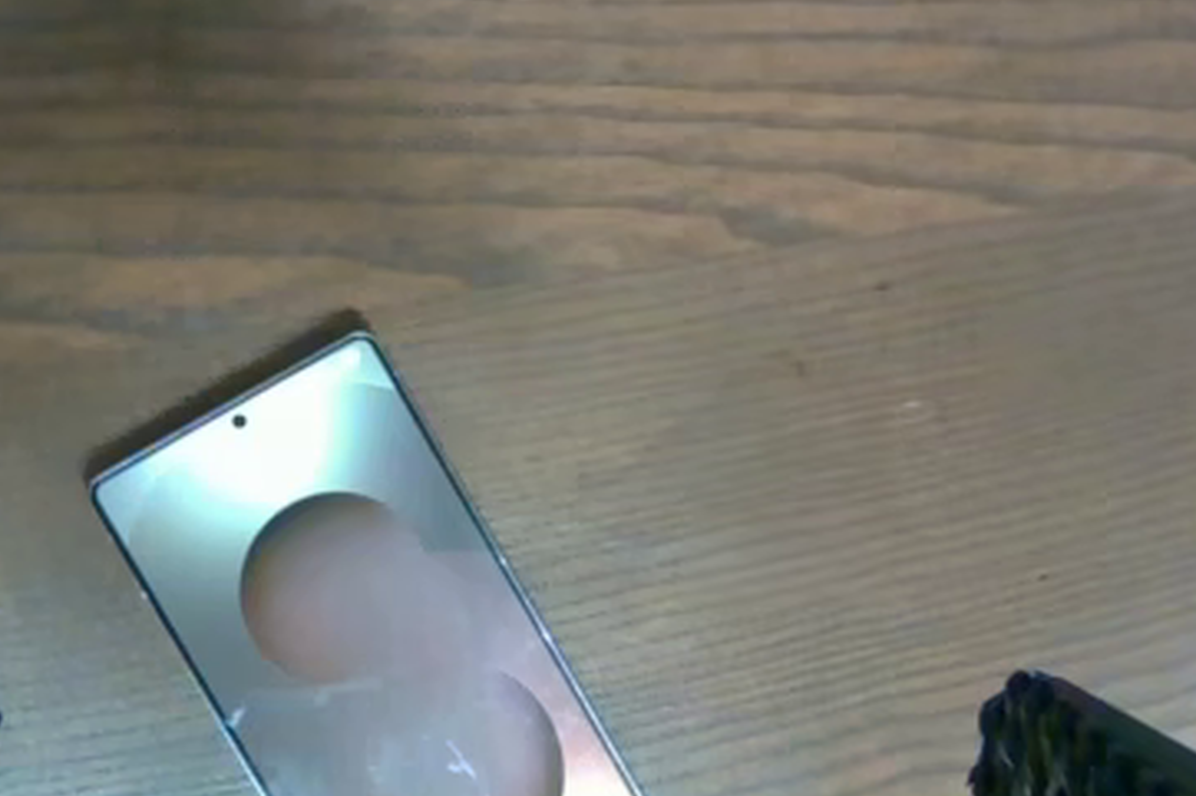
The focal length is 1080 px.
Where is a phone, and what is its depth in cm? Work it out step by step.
Position in the image: (322, 569)
Opposite edges: (249, 767), (530, 607)
Apparent size = √((530 - 249)² + (767 - 607)²) = 323 px
Physical size ≈ 7.7 cm
Distance from the camera = focal length × physical size / apparent size = 1080 × 7.7 / 323 = 25.7 cm
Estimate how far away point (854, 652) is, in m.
0.300
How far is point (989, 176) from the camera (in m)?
0.336
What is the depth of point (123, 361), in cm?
25.8
